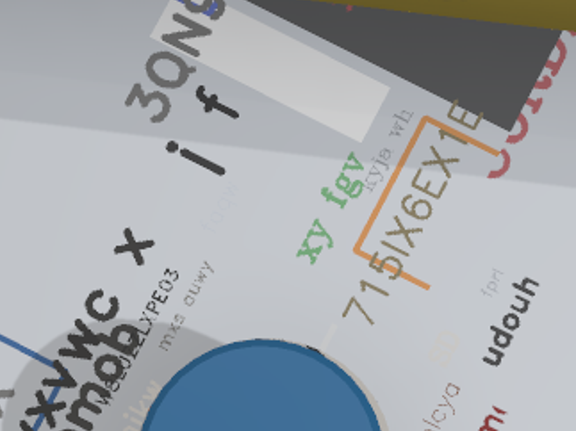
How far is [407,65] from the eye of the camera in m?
0.626

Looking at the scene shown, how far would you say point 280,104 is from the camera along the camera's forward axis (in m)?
0.625

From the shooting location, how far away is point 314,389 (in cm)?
49.8

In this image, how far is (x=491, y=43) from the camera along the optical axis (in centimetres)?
62.7
